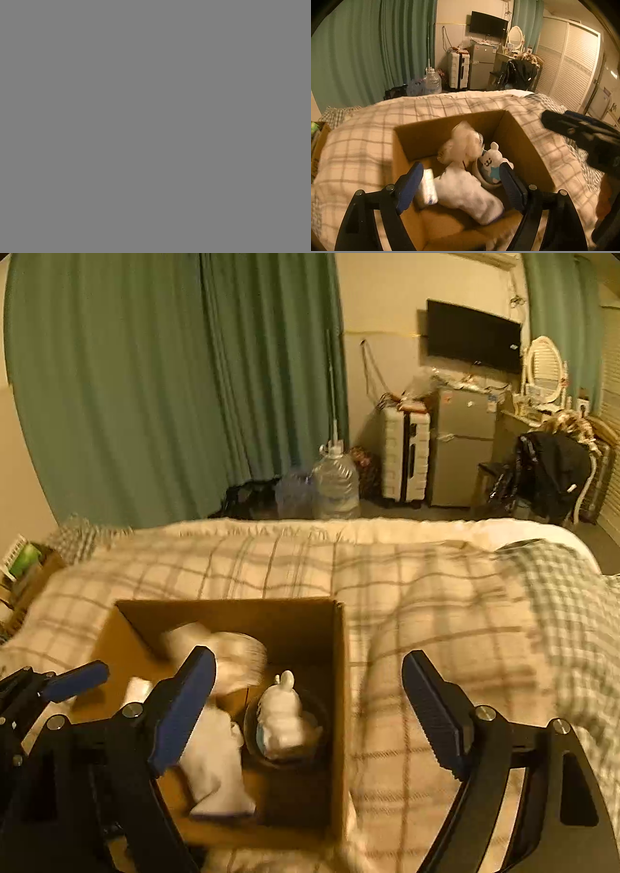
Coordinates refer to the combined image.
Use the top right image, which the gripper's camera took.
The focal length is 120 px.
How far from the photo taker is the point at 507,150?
24.3 centimetres

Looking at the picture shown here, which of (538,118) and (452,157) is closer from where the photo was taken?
(452,157)

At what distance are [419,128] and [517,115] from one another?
0.926ft

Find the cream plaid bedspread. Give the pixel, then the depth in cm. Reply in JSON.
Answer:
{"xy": [359, 146], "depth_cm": 18.2}

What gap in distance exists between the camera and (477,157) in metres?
0.225

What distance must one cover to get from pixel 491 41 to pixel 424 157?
2.354 m

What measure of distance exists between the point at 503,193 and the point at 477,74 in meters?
1.882

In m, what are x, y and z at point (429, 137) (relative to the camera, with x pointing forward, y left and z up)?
(0.205, 0.056, -0.010)

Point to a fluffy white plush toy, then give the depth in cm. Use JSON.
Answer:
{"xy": [466, 143], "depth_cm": 20.5}

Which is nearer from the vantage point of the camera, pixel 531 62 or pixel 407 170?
pixel 407 170

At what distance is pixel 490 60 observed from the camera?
5.396 feet

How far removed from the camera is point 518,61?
42.44 inches

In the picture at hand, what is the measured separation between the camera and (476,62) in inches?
63.33

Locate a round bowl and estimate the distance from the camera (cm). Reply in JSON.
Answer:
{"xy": [485, 183], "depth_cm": 21.0}

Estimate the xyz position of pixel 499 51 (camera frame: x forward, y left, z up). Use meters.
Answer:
(1.763, -0.720, 1.518)

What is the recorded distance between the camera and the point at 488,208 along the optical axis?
0.156m

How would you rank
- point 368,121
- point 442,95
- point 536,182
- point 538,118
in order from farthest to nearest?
point 442,95 > point 538,118 > point 368,121 > point 536,182

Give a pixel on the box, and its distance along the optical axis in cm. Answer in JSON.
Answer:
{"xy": [457, 121], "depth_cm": 20.5}

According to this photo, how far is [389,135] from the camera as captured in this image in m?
0.243

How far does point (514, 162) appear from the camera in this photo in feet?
0.744

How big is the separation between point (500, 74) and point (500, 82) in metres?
0.177

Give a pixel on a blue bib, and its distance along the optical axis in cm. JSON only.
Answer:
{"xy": [495, 173], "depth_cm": 20.4}

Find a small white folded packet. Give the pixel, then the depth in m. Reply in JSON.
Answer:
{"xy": [428, 186], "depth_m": 0.149}
